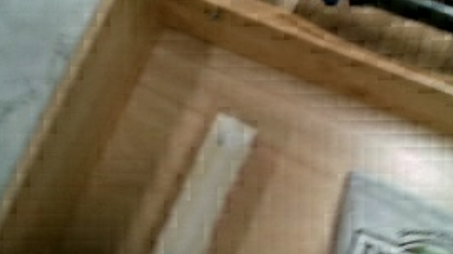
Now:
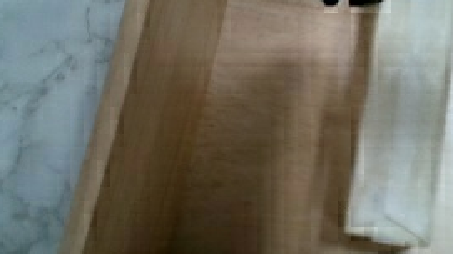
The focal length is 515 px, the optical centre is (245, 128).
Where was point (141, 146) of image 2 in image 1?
[45, 182]
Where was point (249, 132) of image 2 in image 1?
[128, 176]
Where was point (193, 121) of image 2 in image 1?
[93, 162]
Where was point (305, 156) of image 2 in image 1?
[157, 198]
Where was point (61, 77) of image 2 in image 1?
[23, 103]
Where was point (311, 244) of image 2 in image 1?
[147, 253]
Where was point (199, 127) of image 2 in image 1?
[99, 165]
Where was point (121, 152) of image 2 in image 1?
[29, 187]
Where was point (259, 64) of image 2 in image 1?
[145, 133]
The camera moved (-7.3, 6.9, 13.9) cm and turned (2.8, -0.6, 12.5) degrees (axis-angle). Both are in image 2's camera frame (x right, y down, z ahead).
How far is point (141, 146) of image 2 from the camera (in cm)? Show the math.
In image 1: (45, 182)
Lens distortion: small
Without the rotation = (45, 182) rotated by (-2.8, 0.6, -12.5) degrees = (69, 249)
Parallax in y = 249 - 146 = 103 px
Pixels from centre = 249 - 128 = 121 px
Depth = (focal length × move down - pixels from centre × move ahead) / parallax = (515 × 6.9 - 121 × 13.9) / 103 = (3553.5 - 1681.9) / 103 = 1871.6 / 103 = 18.2 cm
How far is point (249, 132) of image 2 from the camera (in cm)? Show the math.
In image 1: (128, 176)
Lens distortion: small
Without the rotation = (128, 176) rotated by (-2.8, 0.6, -12.5) degrees = (149, 225)
Parallax in x = 149 - 249 = -100 px
Pixels from centre = 149 - 245 = -96 px
Depth = (focal length × move right - pixels from centre × move ahead) / parallax = (515 × (-7.3) - (-96) × 13.9) / (-100) = (-3759.5 - (-1334.4)) / (-100) = -2425.1 / (-100) = 24.3 cm
